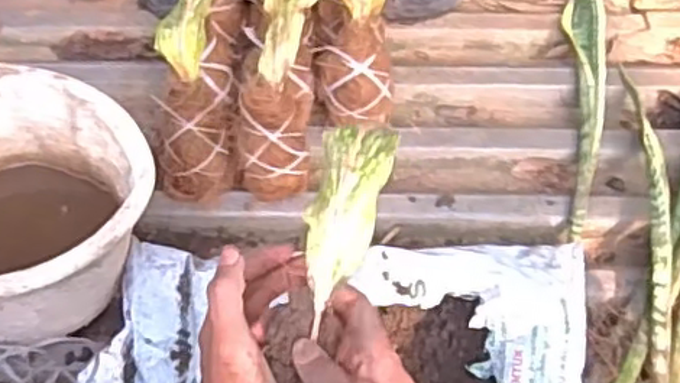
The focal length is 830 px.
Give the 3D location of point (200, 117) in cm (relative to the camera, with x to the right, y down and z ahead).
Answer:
(-13.4, -7.1, 79.7)

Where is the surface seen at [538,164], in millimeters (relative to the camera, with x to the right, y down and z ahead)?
(207, -29, 869)

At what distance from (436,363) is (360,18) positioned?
0.335m

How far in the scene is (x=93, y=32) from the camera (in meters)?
0.937

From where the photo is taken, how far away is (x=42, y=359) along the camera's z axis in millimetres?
747

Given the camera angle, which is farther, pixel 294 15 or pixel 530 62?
pixel 530 62

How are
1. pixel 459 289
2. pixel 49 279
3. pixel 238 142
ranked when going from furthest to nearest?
pixel 238 142 > pixel 459 289 > pixel 49 279

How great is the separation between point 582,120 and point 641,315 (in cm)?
21.7

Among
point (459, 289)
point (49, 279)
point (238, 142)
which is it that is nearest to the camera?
point (49, 279)

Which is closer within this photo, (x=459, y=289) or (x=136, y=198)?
(x=136, y=198)

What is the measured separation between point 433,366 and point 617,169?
0.972ft

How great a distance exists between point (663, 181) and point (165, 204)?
0.486 meters

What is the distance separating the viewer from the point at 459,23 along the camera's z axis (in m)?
0.963

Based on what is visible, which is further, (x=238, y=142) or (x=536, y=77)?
(x=536, y=77)

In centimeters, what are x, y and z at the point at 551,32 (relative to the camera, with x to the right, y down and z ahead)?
(24.0, -18.0, 94.3)

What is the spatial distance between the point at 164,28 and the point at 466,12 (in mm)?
375

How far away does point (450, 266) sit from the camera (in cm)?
74.9

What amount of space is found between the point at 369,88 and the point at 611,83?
0.917 ft

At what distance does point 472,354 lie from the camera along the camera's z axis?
715 millimetres

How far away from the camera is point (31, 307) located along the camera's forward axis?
27.06 inches

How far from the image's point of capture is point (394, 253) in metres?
0.765

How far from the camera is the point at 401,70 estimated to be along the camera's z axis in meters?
0.918

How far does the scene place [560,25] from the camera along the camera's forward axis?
3.100ft
